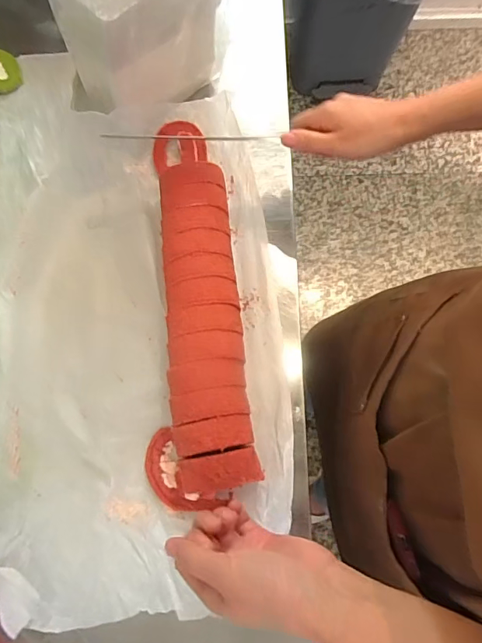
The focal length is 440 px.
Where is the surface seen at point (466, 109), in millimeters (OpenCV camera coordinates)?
(198, -187, 392)

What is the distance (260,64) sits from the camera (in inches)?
38.71

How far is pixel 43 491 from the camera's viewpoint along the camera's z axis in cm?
47.2

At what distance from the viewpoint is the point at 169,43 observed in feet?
1.599

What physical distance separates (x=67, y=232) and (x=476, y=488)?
0.481 meters

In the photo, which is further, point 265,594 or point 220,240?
point 220,240

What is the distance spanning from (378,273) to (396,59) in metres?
0.841

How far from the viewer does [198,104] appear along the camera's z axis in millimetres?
562

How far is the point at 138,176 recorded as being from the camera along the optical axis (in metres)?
0.559

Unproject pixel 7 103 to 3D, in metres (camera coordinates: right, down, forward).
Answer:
(-0.336, -0.313, 0.606)

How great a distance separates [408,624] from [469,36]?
200.9 centimetres

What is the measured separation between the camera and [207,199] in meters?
0.489

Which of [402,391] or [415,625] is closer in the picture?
[415,625]

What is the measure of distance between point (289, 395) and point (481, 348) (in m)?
0.255

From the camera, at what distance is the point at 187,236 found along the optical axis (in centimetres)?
47.6

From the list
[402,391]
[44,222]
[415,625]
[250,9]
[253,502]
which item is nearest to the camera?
[415,625]

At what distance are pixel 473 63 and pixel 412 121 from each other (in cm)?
159.1

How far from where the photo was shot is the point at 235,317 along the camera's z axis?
470mm

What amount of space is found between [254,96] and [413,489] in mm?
977

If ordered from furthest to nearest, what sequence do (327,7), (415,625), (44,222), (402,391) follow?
(327,7) > (44,222) > (402,391) > (415,625)

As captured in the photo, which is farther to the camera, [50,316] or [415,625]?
[50,316]

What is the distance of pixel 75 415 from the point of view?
493mm

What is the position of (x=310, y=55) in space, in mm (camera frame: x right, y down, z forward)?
(219, -850, 1393)
